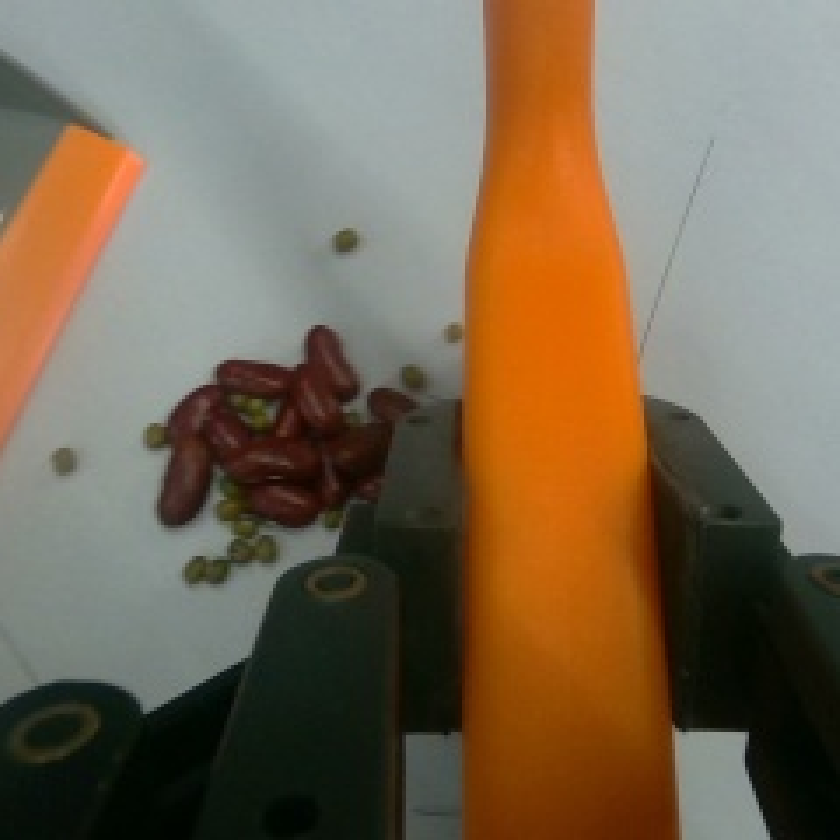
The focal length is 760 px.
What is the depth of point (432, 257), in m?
0.175
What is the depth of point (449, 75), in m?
0.196
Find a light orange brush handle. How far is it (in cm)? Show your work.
Location: (558, 435)
Opposite edges: (463, 420), (642, 420)
Size in the image = 642 - 463 = 179 px
Real size ~ 2.1 cm
Distance from the camera = focal length * real size / size in the image = 760 * 2.1 / 179 = 8.9 cm
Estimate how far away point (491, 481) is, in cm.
8.8
